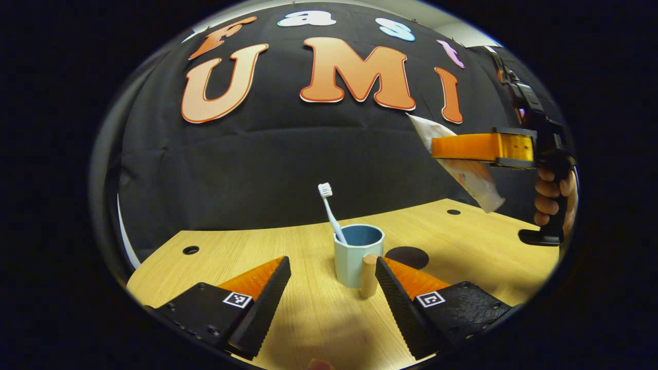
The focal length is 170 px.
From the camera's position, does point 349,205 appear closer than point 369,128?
No

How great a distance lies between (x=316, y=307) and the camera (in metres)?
0.209

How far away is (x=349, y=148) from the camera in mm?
462

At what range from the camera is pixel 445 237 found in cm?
36.2

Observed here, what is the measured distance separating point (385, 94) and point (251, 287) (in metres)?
0.579

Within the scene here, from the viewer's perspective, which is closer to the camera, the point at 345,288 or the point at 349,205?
the point at 345,288

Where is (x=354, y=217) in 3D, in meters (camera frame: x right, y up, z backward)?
(0.087, -0.106, -0.546)

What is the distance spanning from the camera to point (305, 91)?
1.227ft

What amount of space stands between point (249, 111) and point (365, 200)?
1.556ft

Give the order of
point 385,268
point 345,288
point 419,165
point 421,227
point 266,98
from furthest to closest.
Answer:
point 419,165, point 421,227, point 266,98, point 345,288, point 385,268

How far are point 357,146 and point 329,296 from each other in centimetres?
43.4

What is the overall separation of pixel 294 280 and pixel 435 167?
0.638m

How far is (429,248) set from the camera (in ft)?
1.095

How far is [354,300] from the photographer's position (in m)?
0.220

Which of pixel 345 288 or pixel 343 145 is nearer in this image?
pixel 345 288

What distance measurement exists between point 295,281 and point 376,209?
38.6cm

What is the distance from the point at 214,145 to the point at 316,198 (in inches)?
14.18

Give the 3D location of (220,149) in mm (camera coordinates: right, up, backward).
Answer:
(-309, 129, -382)

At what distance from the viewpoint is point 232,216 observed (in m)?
0.459

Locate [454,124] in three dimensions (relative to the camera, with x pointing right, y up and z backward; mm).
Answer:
(542, 322, -501)

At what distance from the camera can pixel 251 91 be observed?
343mm

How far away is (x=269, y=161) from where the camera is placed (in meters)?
0.427

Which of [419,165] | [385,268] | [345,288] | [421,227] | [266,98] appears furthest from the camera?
[419,165]
